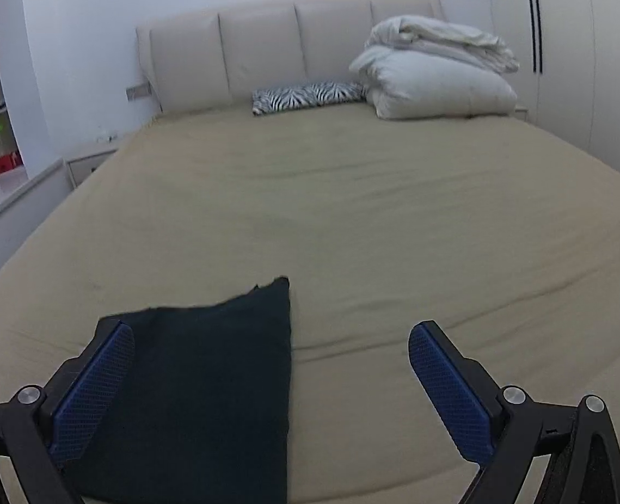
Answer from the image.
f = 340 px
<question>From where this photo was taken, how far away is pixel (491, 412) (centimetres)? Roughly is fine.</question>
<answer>7 cm.</answer>
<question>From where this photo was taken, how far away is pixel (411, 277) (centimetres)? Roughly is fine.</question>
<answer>48 cm.</answer>
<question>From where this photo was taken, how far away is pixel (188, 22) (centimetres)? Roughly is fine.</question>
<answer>159 cm.</answer>
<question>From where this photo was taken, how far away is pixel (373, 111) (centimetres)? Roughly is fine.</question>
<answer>138 cm.</answer>
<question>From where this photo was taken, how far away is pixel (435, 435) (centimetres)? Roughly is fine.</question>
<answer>28 cm.</answer>
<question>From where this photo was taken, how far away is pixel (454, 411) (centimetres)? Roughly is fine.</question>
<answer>8 cm.</answer>
